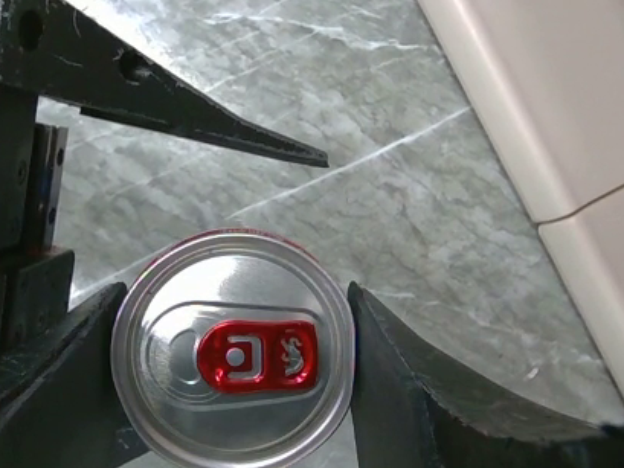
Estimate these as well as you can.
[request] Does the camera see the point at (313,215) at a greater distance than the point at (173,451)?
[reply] yes
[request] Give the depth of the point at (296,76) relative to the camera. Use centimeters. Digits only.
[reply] 35.0
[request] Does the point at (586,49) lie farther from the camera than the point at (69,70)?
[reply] yes
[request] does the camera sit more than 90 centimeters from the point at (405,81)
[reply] no
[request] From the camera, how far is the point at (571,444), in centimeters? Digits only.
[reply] 4.4
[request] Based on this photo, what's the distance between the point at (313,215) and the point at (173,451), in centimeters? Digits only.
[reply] 23.7
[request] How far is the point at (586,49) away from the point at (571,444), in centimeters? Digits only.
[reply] 34.7
